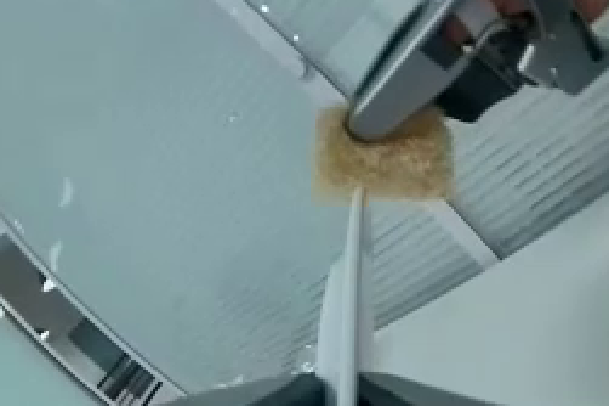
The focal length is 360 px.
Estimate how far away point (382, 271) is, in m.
0.65
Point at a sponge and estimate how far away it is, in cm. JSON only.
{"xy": [386, 156], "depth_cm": 21.4}
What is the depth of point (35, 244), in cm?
100.8
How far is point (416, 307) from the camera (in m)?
0.67
